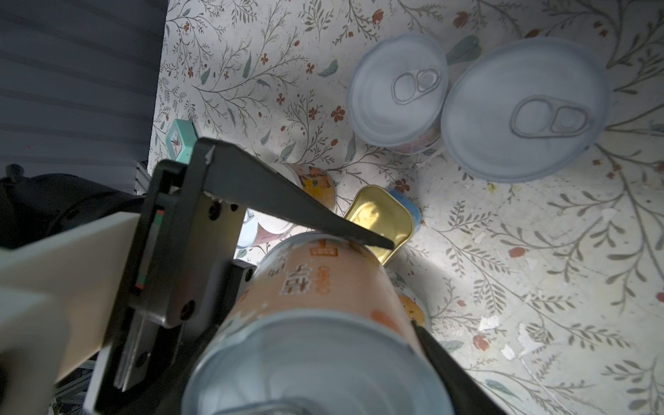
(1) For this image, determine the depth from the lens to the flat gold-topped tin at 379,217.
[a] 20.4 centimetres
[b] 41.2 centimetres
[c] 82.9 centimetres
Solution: [a] 20.4 centimetres
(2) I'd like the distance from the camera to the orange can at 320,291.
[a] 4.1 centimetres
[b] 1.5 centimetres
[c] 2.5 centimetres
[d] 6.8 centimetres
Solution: [d] 6.8 centimetres
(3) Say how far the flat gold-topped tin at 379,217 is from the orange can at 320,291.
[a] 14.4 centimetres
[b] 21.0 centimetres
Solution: [a] 14.4 centimetres
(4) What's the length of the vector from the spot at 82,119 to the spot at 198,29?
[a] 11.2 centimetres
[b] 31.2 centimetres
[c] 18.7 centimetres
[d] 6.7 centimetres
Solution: [b] 31.2 centimetres
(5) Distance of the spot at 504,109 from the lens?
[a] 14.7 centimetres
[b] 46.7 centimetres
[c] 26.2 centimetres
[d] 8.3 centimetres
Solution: [a] 14.7 centimetres
